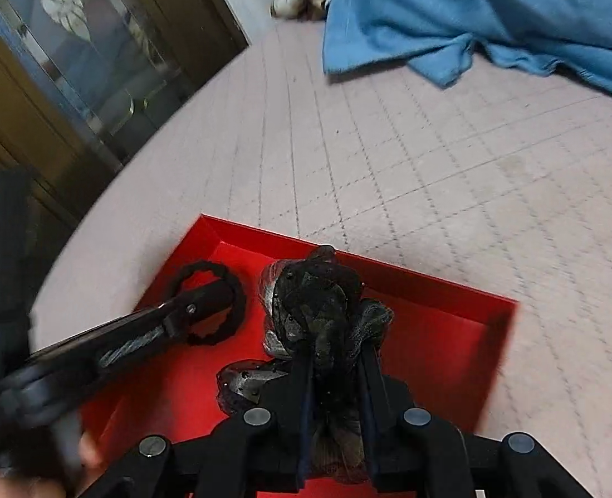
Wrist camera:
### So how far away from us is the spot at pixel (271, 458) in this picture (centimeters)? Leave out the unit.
6.7

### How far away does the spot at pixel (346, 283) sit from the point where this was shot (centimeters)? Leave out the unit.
12.6

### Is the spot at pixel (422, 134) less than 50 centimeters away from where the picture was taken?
yes

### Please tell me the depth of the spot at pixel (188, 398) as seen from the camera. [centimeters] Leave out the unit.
21.0

